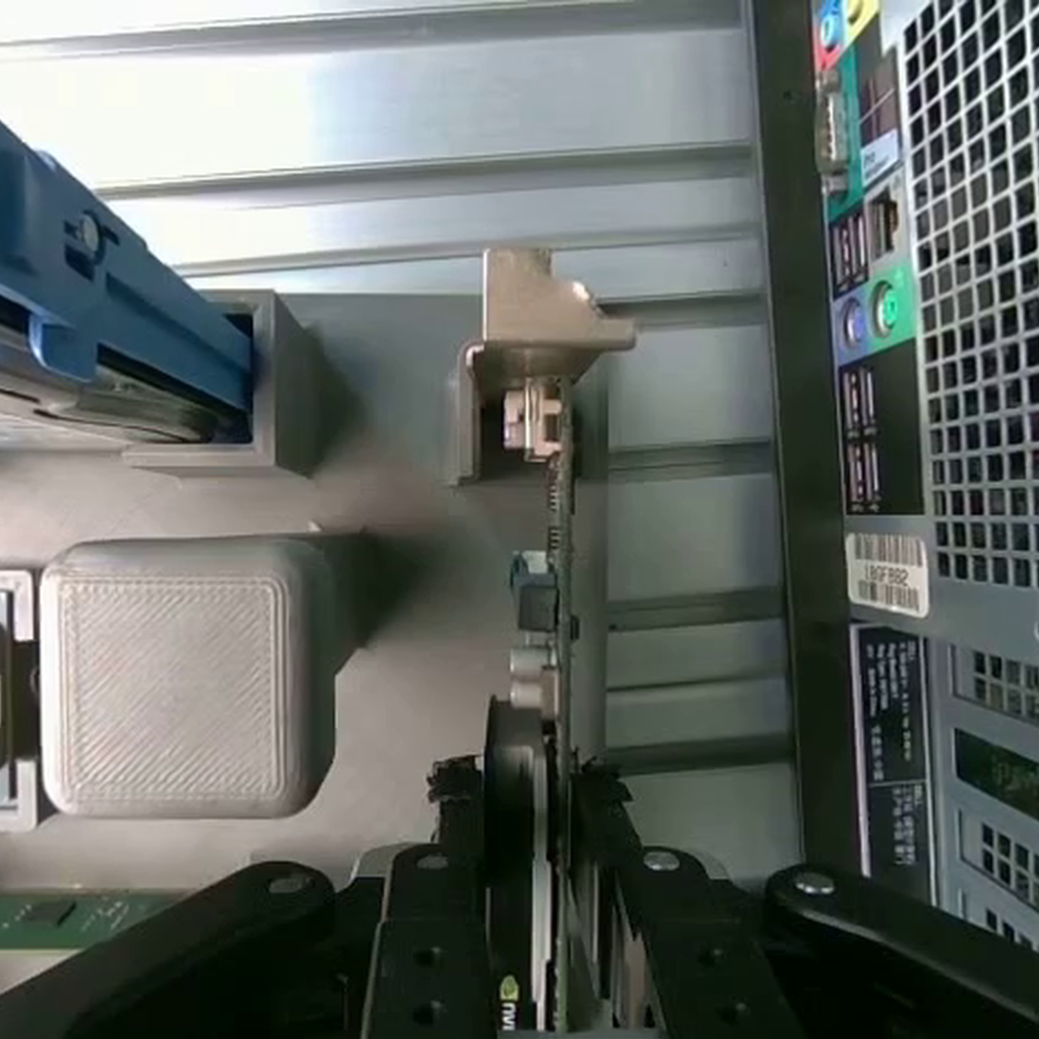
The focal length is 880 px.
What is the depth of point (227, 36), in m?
0.229
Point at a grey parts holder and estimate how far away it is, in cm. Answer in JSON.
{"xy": [189, 653], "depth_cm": 8.8}
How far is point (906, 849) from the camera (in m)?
0.222
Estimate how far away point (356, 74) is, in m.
0.229
